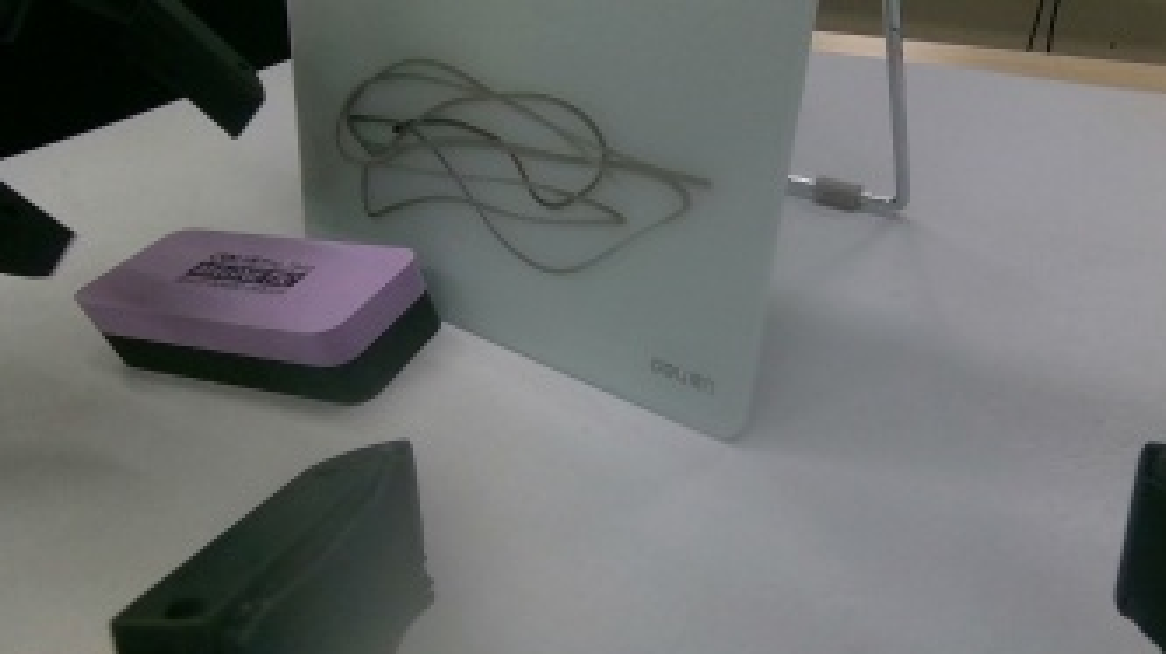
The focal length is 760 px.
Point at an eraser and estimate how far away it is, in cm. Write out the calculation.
Position in the image: (274, 313)
Endpoints: (78, 298), (437, 330)
Apparent size = √((437 - 78)² + (330 - 298)²) = 360 px
Real size ≈ 11.5 cm
Depth = focal length × real size / apparent size = 760 × 11.5 / 360 = 24.3 cm
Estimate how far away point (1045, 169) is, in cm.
30.5
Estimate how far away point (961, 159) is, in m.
0.32
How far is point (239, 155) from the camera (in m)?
0.40
